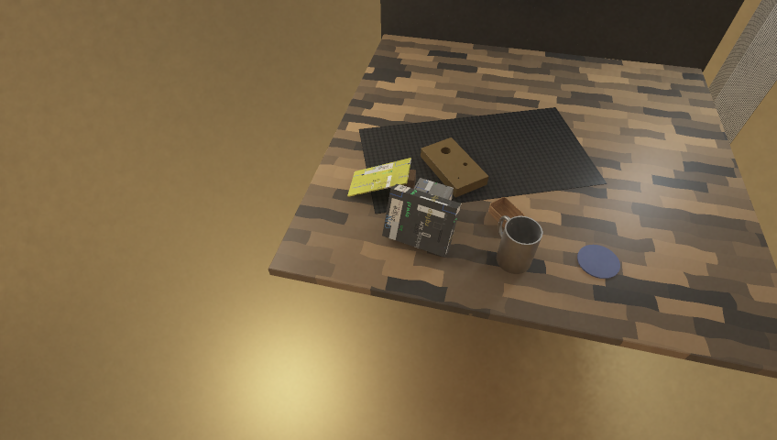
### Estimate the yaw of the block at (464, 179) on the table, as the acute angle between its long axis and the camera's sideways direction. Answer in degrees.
62 degrees

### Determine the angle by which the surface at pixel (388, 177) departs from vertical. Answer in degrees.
66 degrees

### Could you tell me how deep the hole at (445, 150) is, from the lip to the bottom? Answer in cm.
1.8 cm

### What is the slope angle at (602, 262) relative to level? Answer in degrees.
0 degrees

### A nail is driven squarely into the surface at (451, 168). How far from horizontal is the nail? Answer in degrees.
90 degrees

